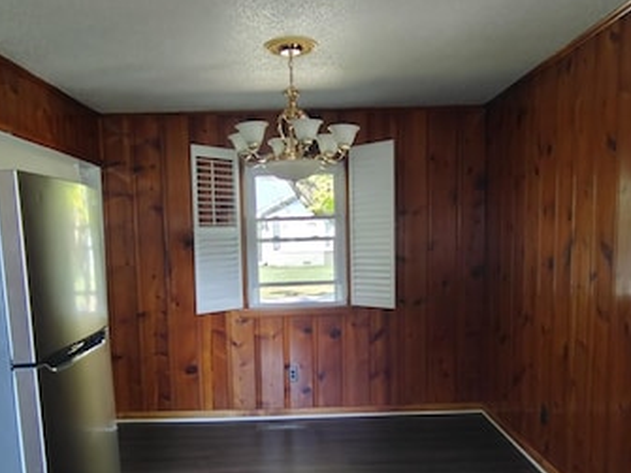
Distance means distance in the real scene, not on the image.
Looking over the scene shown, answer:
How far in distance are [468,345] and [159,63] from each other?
3.12 m

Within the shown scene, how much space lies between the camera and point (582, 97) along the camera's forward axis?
10.3 feet

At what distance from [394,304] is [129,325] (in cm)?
216

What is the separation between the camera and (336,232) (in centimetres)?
481

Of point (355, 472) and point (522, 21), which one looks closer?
point (522, 21)

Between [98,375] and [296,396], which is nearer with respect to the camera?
[98,375]

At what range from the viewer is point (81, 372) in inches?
76.4

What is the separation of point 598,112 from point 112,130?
3.46 metres

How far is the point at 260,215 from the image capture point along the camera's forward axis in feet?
15.8

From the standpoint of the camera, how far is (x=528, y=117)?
153 inches

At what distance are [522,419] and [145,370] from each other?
2.94 metres

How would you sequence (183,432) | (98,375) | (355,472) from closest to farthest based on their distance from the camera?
(98,375) < (355,472) < (183,432)

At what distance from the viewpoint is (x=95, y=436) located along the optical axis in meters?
2.04

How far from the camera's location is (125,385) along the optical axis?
4.65 m

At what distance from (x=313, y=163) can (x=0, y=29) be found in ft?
5.24

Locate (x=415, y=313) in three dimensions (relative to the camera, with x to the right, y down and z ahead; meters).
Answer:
(0.82, 0.65, 4.70)

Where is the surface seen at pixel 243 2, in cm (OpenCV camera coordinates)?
(-29, -94, 252)

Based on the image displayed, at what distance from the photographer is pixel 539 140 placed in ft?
12.2

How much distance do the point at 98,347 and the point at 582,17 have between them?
2581 mm

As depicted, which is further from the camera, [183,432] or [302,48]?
[183,432]

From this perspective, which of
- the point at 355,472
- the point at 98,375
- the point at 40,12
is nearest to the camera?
the point at 98,375

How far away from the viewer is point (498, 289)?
4.42 metres

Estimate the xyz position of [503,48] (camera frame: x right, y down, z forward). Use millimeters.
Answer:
(1005, -984, 3254)
